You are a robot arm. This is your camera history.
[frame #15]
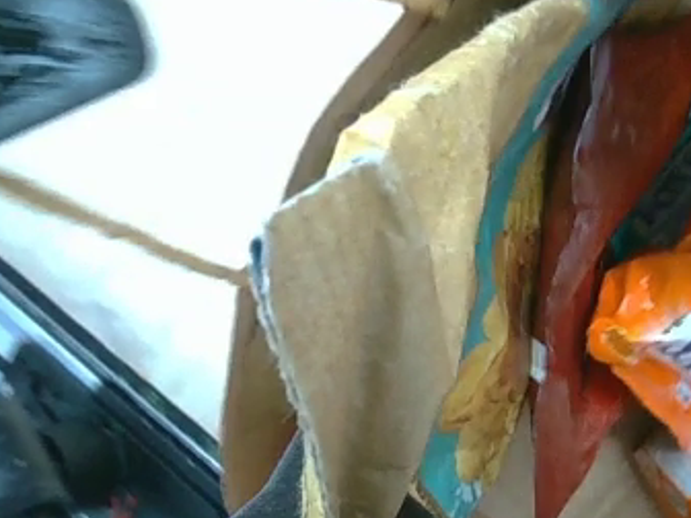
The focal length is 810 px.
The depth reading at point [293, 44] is 0.517 meters.
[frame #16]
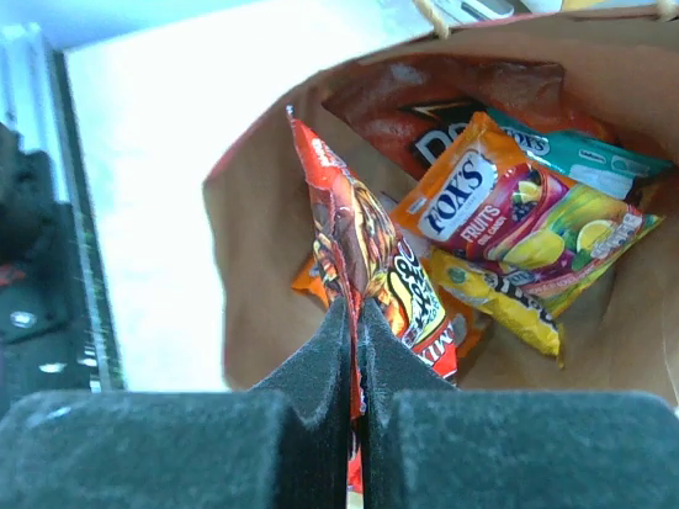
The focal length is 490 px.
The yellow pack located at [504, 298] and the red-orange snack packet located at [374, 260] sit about 0.241 meters from each other.
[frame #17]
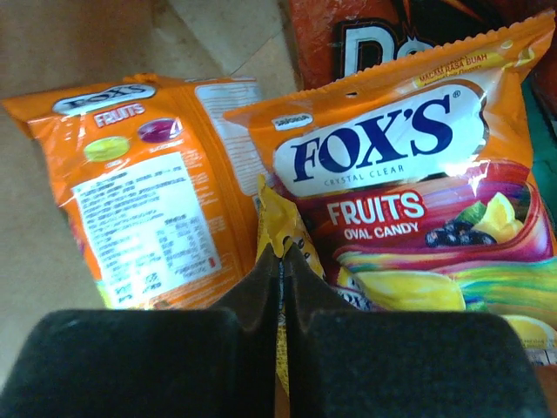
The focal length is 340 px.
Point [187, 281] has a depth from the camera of 0.154 meters.
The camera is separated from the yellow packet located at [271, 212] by 0.148 meters.
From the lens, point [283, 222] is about 0.148 meters away.
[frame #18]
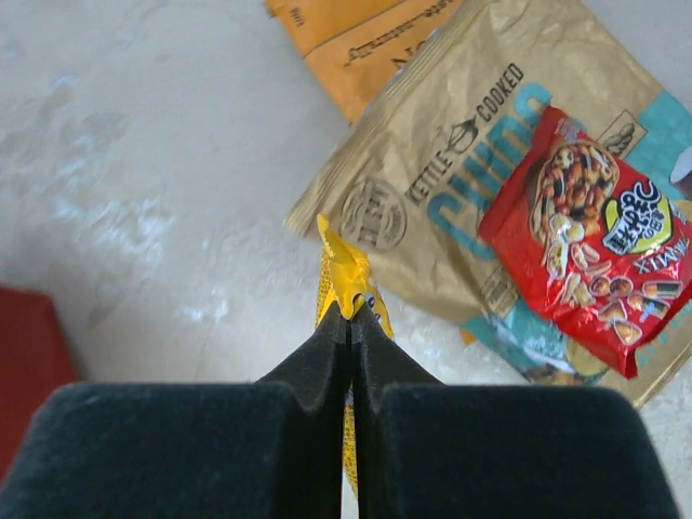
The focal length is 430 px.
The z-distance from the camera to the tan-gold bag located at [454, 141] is 0.263 meters.
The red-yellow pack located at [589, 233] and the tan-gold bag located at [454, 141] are 0.095 meters apart.
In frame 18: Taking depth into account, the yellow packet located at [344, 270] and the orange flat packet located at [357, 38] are 0.218 meters apart.
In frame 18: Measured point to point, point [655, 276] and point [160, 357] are 0.348 meters apart.
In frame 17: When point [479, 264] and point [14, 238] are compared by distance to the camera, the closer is point [479, 264].
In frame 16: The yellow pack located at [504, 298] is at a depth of 0.358 meters.
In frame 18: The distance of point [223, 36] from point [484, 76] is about 0.203 meters.
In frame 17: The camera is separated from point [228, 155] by 0.173 meters.
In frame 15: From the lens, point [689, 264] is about 0.287 meters away.
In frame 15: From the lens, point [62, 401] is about 0.548 meters away.
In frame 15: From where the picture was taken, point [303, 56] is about 0.514 meters away.
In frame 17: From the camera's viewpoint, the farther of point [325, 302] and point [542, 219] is point [542, 219].
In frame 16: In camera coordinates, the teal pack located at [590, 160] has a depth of 0.323 meters.
